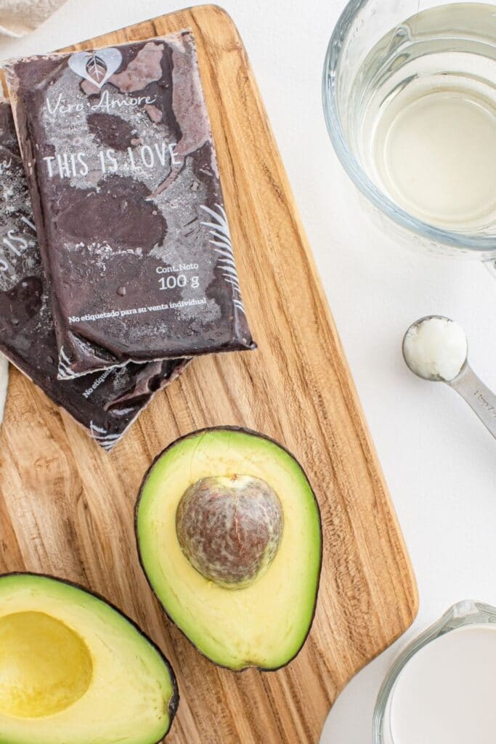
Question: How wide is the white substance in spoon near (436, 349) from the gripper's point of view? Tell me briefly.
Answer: Close to 0.028 metres.

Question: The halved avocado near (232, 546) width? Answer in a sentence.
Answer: I'd estimate 0.069 metres.

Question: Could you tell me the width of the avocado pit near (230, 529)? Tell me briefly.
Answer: Roughly 0.042 metres.

